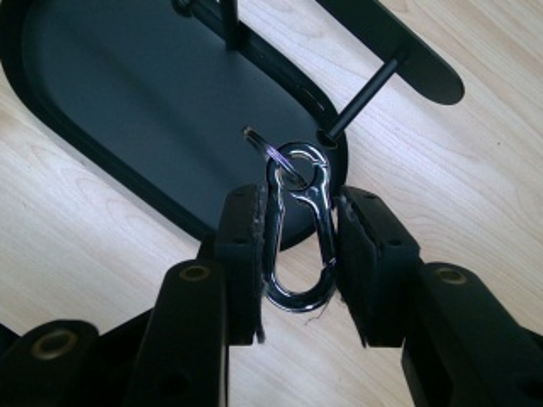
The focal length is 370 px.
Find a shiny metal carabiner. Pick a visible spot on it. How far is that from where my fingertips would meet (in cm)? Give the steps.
Where the fingertips would meet: pixel (298, 224), depth ≈ 11.2 cm
Shiny metal carabiner: pixel (311, 194), depth ≈ 10.7 cm
Ahead = object depth - fingertip depth = 10.7 - 11.2 = -0.5 cm
Right of the fingertips ≈ 0.3 cm
Down from the fingertips ≈ -0.9 cm
Total distance = √(ahead² + right² + down²) = √((-0.5)² + 0.3² + (-0.9)²) = 1.1 cm
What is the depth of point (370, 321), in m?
0.080
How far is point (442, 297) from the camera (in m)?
0.065
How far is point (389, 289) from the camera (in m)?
0.077
